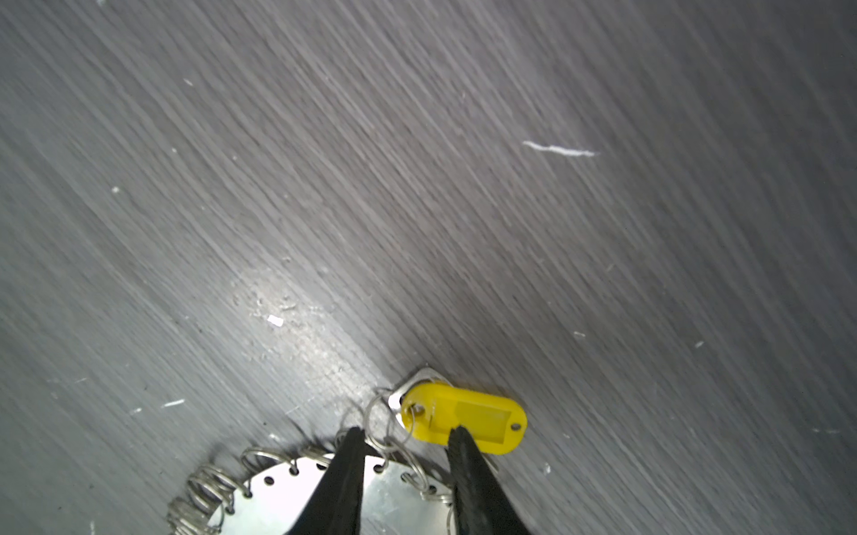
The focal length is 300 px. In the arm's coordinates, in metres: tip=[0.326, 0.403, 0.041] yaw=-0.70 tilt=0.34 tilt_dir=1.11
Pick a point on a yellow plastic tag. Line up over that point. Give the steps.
Yellow plastic tag: at (444, 407)
Where the gripper would land: (410, 403)
Gap right in the image ≈ 0.013 m
Gap up in the image ≈ -0.001 m
Image right, in the arm's axes = (cos(yaw), sin(yaw)) = (cos(-0.70), sin(-0.70)) = (0.765, -0.644)
Image up, in the arm's axes = (-sin(yaw), cos(yaw)) = (0.644, 0.765)
Move = gap right · image right + gap up · image up = 0.013 · (0.765, -0.644) + (-0.001) · (0.644, 0.765) = (0.009, -0.009) m
Target = tip + move = (0.326, 0.403) + (0.009, -0.009) = (0.335, 0.394) m
Distance to move = √(0.009² + (-0.009)²) = 0.013 m
Already lined up (within 0.02 m)? 0.013 < 0.02, so yes
